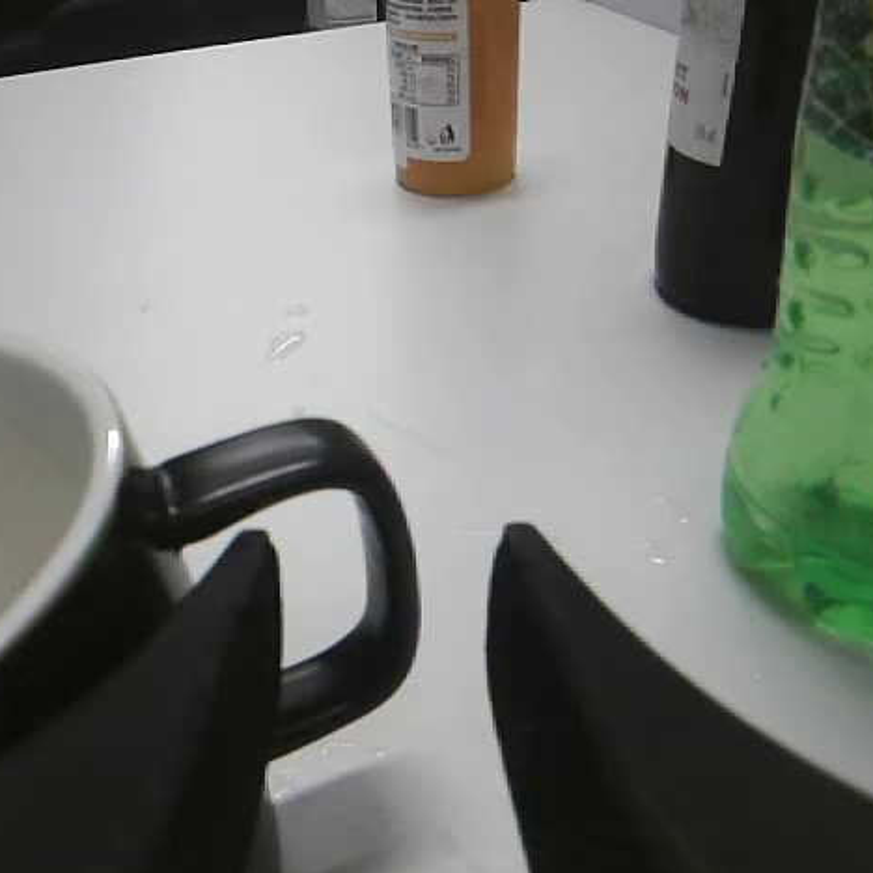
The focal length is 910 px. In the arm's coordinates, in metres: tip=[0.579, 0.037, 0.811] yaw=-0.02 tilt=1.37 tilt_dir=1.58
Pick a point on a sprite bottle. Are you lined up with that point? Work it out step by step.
Sprite bottle: at (859, 457)
Where the gripper would land if lowered straight down: (427, 835)
Offset right in the picture ≈ 0.082 m
Offset up in the picture ≈ 0.043 m
Picture right, in the arm's axes = (cos(yaw), sin(yaw)) = (cos(-0.02), sin(-0.02)) = (1.000, -0.020)
Picture up, in the arm's axes = (-sin(yaw), cos(yaw)) = (0.020, 1.000)
Move = offset right · picture right + offset up · picture up = 0.082 · (1.000, -0.020) + 0.043 · (0.020, 1.000) = (0.083, 0.041) m
New position = tip + move = (0.579, 0.037) + (0.083, 0.041) = (0.662, 0.078) m
Length of the move = √(0.083² + 0.041²) = 0.093 m
Lined up (within 0.02 m)? 0.093 ≥ 0.02, so no
